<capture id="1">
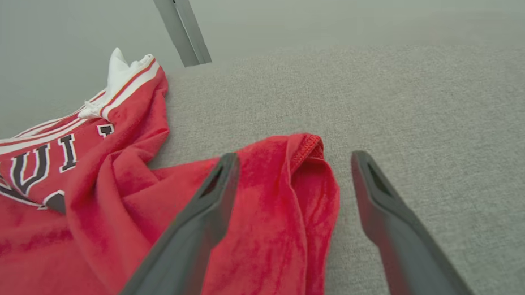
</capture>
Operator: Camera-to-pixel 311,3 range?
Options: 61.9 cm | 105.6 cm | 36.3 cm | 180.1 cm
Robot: 61.9 cm
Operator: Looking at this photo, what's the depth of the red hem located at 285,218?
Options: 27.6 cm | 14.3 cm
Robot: 14.3 cm
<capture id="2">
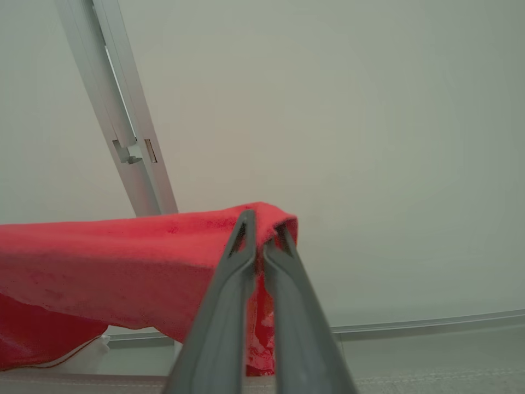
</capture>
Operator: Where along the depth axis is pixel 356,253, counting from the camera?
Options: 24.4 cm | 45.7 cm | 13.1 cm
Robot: 45.7 cm
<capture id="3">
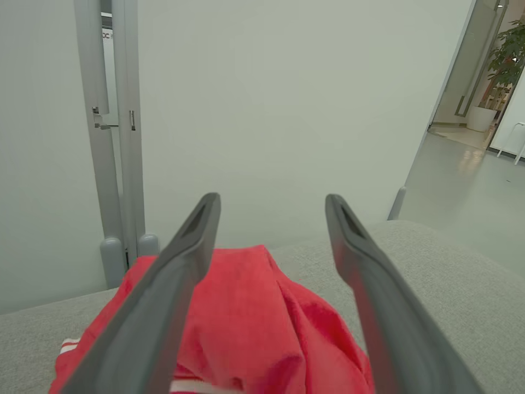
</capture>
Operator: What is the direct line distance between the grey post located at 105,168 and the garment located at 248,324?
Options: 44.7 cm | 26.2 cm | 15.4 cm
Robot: 44.7 cm
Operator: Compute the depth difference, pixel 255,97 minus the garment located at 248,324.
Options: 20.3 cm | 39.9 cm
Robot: 39.9 cm
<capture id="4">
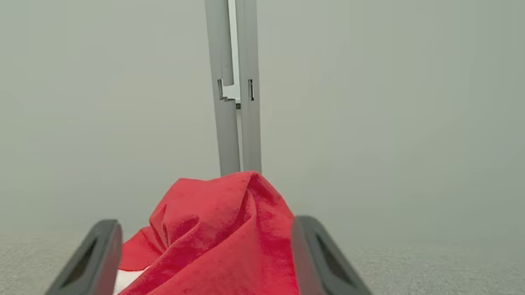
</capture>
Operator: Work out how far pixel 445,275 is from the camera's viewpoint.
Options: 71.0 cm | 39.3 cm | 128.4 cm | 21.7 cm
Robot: 39.3 cm
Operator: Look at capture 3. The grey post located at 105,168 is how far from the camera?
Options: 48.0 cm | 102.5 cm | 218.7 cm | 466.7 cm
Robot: 48.0 cm
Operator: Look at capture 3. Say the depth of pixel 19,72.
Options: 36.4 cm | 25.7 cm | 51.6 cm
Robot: 36.4 cm
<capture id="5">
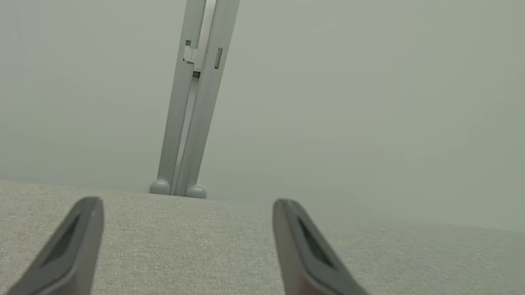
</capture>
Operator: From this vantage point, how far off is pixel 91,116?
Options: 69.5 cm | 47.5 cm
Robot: 69.5 cm
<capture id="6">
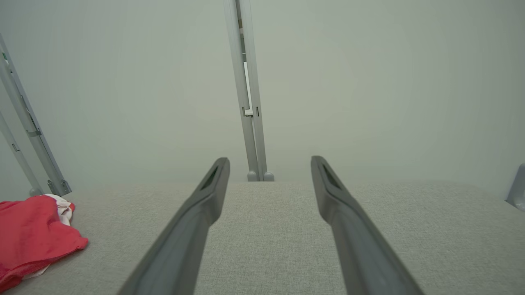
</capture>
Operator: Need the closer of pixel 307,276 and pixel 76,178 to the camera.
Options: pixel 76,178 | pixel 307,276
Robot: pixel 307,276
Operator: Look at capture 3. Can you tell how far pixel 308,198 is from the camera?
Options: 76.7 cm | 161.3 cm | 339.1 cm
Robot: 76.7 cm
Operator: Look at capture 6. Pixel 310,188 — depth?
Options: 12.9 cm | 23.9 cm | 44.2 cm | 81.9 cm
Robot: 44.2 cm
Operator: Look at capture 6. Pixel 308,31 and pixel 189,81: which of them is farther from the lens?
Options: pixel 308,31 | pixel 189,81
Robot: pixel 189,81
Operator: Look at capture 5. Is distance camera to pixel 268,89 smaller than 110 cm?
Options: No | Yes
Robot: Yes
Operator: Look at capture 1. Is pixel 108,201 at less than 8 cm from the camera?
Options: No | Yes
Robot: No
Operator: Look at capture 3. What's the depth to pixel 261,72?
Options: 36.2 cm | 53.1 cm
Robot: 53.1 cm
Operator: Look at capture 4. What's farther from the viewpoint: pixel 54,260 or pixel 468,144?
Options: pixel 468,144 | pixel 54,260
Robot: pixel 468,144
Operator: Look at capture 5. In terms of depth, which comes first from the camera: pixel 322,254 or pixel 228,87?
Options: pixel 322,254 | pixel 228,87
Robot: pixel 322,254
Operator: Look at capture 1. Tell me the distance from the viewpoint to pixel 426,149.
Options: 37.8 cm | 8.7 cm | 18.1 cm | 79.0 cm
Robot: 18.1 cm
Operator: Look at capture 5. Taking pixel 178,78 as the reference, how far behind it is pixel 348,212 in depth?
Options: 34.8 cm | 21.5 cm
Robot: 21.5 cm
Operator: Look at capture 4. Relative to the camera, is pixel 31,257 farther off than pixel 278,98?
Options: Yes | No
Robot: No
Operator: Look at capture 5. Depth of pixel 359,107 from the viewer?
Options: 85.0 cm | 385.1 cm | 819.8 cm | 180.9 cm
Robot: 85.0 cm
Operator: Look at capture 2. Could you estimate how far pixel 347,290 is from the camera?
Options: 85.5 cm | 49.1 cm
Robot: 49.1 cm
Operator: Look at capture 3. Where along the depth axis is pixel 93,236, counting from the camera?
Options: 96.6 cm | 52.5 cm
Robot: 52.5 cm
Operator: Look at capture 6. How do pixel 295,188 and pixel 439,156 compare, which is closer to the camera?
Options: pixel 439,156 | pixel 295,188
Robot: pixel 295,188
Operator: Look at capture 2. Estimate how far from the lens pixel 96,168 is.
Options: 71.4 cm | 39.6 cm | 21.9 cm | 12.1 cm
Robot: 39.6 cm
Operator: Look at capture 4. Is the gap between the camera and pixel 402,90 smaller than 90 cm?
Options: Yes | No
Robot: Yes
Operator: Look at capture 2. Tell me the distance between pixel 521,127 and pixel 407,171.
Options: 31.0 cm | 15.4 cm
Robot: 15.4 cm
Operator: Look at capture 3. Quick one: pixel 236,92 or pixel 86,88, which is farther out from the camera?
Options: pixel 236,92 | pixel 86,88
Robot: pixel 236,92
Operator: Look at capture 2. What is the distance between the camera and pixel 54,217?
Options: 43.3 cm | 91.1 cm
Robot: 43.3 cm
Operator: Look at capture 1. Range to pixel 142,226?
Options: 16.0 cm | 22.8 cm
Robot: 16.0 cm
